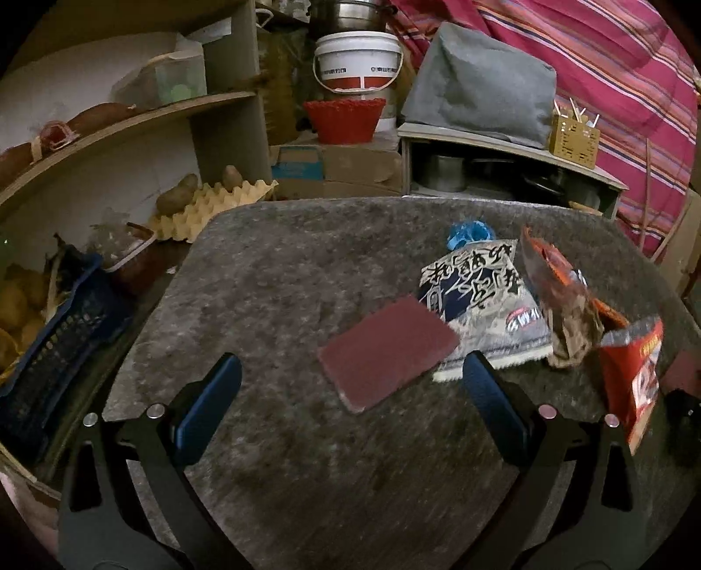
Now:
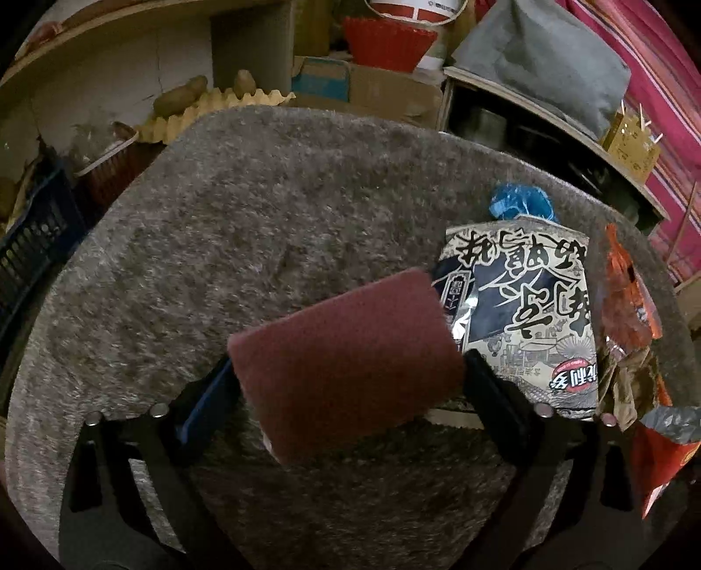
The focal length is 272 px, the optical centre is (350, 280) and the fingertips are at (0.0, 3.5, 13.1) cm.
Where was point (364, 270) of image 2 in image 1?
[373, 306]
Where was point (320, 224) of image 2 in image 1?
[337, 284]
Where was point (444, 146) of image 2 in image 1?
[409, 208]
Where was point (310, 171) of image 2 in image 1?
[320, 250]
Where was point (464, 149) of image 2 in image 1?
[424, 206]
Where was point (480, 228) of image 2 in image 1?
[441, 259]
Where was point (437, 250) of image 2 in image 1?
[417, 282]
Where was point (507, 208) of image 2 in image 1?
[458, 242]
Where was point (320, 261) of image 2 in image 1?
[345, 307]
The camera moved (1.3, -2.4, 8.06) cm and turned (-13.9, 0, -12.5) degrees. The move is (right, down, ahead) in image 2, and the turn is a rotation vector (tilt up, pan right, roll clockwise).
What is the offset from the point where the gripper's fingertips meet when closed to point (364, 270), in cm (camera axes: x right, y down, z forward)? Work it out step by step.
Match in image 1: (373, 306)
Lens distortion: small
With the camera's turn undone = (373, 306) rotated by (13.9, 0, 12.5) degrees = (374, 245)
Shift in y = 245 - 270 = -25 px
Pixels from centre = 245 - 280 = -35 px
Depth = (focal length × move down - pixels from centre × move ahead) / shift = (272 × (-2.4) - (-35) × 8.06) / (-25) = (-652.8 - (-282.1)) / (-25) = -370.7 / (-25) = 14.8 cm
Right of the camera = (x - centre x) × depth / focal length = (364 - 350) × 14.8 / 272 = 0.8 cm
Down from the camera = (y - centre y) × depth / focal length = (270 - 280) × 14.8 / 272 = -0.5 cm
Offset = (right, down, depth) - fingertips = (0.8, -0.5, 14.8) - (0.0, 3.5, 13.1) = (0.8, -4.0, 1.7) cm
Between the fingers? no
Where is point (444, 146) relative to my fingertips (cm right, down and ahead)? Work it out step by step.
Match in image 1: (409, 208)
Lens distortion: too large to triangulate
Estimated depth ≈ 22.9 cm
Right of the camera ≈ 9.1 cm
Down from the camera ≈ -12.9 cm
Offset = (right, down, depth) - fingertips = (9.1, -12.9, 22.9) - (0.0, 3.5, 13.1) = (9.1, -16.4, 9.8) cm
Between the fingers? no
